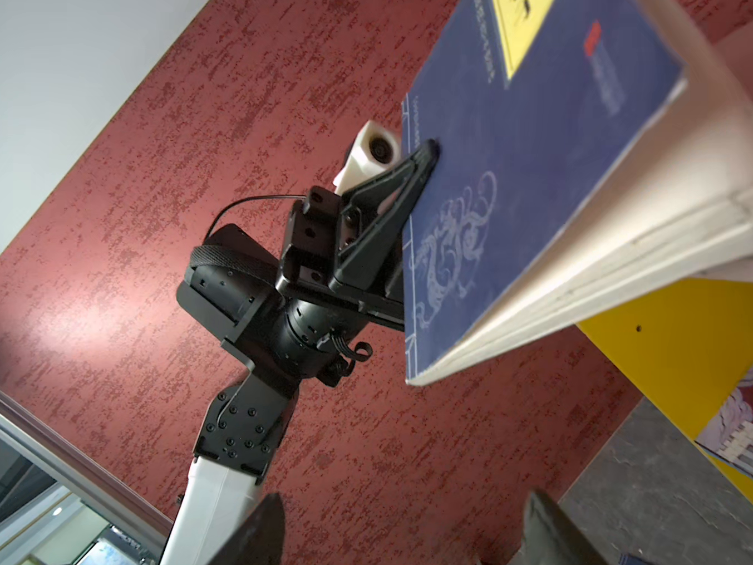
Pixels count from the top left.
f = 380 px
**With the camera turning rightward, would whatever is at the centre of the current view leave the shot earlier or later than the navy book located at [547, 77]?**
Earlier.

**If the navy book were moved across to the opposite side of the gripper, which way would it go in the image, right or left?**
Left.

